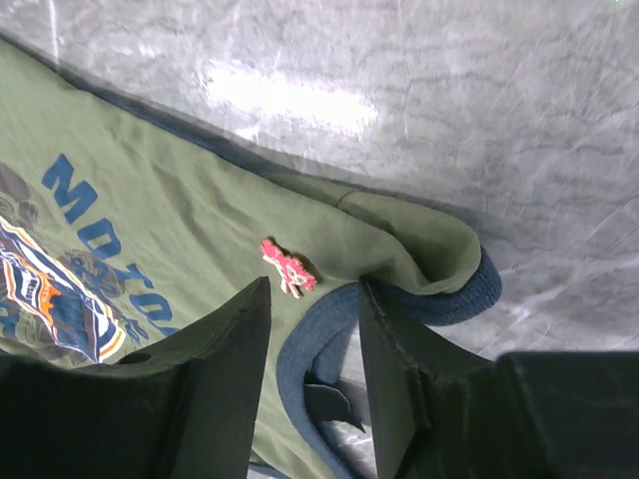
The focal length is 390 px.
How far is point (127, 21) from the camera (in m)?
0.143
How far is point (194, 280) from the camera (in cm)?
19.6
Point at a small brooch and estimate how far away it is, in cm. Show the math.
Position in the image: (290, 266)
Edges: (262, 243), (300, 286)
Span in pixels = sqrt((300 - 262)^2 + (286 - 243)^2) = 57 px
Real span: about 2.5 cm
Distance = focal length * real span / span in pixels = 390 * 2.5 / 57 = 17.1 cm
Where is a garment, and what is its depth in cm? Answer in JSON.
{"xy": [134, 230], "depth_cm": 19.0}
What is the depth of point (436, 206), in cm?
13.3
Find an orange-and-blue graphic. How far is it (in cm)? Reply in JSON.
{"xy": [78, 319], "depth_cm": 29.4}
